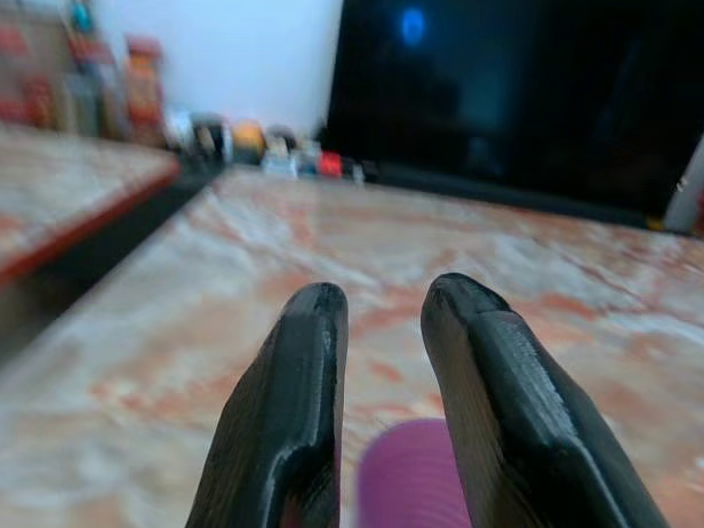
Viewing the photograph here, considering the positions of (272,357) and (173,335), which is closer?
(272,357)

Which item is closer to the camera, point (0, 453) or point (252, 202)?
point (0, 453)

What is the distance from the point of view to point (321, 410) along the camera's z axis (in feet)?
0.203

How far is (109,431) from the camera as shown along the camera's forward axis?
0.269m

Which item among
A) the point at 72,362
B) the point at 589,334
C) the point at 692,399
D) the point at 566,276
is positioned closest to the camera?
the point at 72,362

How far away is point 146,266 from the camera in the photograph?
44.9cm

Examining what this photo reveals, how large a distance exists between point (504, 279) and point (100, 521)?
45.6 cm

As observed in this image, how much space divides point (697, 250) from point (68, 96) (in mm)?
1434

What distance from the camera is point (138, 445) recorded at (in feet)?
0.867

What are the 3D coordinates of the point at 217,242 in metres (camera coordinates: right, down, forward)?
(-0.149, -0.023, 0.522)

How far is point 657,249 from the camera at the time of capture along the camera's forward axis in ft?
2.599

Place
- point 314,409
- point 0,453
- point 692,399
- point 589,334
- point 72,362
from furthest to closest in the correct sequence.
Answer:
point 589,334 → point 692,399 → point 72,362 → point 0,453 → point 314,409

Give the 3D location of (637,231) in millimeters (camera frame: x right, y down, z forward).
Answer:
(540, -61, 878)

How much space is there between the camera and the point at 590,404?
0.207 ft

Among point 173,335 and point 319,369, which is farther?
point 173,335

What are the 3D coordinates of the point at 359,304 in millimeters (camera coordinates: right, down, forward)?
(7, 39, 445)

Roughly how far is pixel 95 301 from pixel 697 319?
2.051 feet

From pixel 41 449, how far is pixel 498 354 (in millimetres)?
278

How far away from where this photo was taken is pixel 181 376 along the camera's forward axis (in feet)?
1.049

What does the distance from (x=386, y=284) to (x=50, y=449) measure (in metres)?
0.321

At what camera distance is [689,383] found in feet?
1.335

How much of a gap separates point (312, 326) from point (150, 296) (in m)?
0.368

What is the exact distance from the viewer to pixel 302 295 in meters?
0.093
